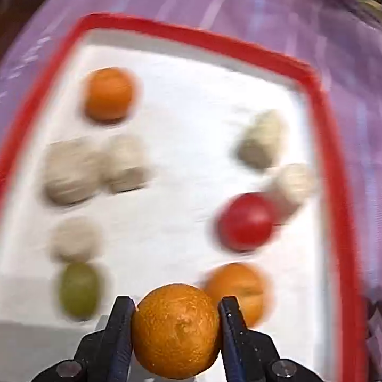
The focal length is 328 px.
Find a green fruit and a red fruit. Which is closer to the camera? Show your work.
Green fruit: pixel (78, 288), depth ≈ 14.4 cm
Red fruit: pixel (246, 222), depth ≈ 17.1 cm
Depths: 14.4 < 17.1
Closer: green fruit
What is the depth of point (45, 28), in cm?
23.9
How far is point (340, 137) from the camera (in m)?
0.256
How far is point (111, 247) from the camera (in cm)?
17.7
